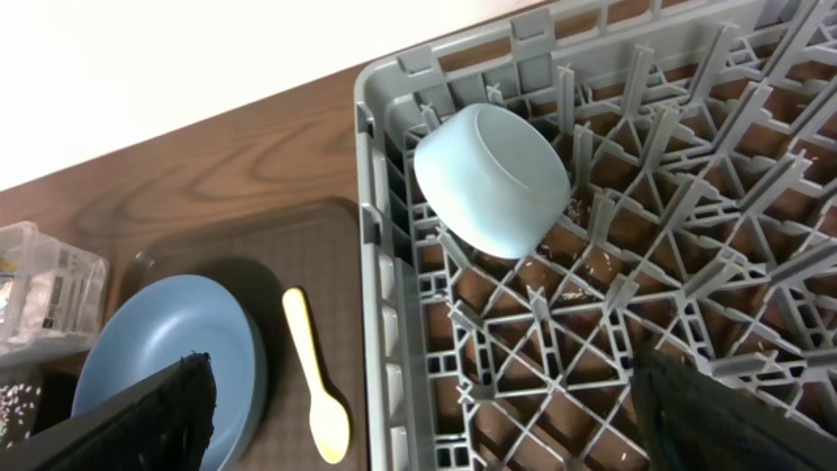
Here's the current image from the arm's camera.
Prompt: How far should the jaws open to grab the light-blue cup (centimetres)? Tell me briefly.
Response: 10 centimetres

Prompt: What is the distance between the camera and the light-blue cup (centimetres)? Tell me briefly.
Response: Somewhere near 28 centimetres.

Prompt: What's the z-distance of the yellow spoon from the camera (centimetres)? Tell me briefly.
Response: It's about 36 centimetres away.

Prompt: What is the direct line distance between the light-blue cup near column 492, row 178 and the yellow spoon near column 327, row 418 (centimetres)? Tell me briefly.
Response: My estimate is 24 centimetres.

